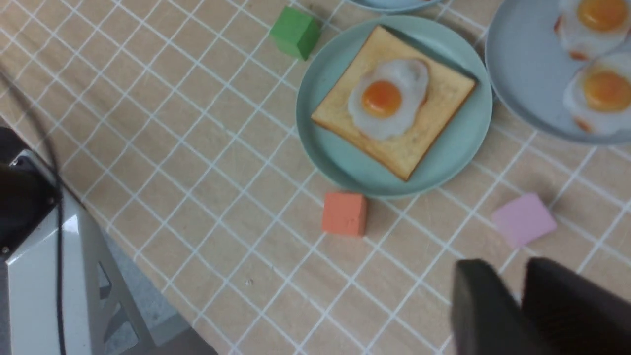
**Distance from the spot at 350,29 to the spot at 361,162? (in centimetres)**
About 13.7 cm, straight-line.

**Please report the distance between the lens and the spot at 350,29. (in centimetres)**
Around 45.4 cm.

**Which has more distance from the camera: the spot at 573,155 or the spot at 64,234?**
The spot at 64,234 is the farther one.

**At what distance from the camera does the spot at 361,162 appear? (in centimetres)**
44.0 cm.

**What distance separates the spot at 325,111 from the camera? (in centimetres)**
Somewhere near 44.3 cm.

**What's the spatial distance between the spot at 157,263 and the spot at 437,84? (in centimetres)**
The distance is about 33.2 cm.

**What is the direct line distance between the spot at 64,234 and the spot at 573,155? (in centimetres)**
Around 52.3 cm.

